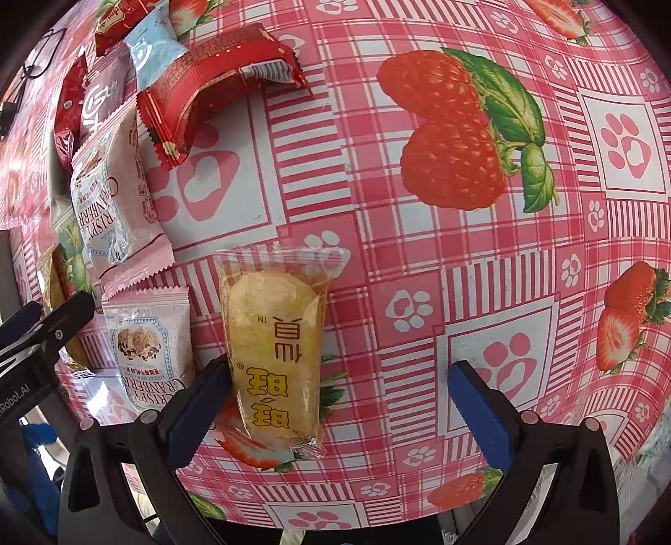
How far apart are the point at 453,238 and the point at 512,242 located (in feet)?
0.121

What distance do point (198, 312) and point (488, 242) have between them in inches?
6.09

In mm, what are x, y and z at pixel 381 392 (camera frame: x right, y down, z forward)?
(25, 61, 138)

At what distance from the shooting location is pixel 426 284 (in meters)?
0.119

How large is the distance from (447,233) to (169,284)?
0.476 ft

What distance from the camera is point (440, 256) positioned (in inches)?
4.52

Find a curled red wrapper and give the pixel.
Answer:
(197,92)

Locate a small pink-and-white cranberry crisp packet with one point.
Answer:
(147, 340)

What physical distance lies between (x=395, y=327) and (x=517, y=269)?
0.248 ft

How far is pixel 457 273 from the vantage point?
0.117 meters

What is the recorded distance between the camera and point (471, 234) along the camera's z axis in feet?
0.365

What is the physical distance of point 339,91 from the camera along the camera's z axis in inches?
3.62

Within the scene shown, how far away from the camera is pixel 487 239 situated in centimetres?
11.2

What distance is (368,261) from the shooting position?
0.116 metres

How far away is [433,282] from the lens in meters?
0.119

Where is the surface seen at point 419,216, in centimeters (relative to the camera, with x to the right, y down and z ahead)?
(3.7, -3.1, 11.0)
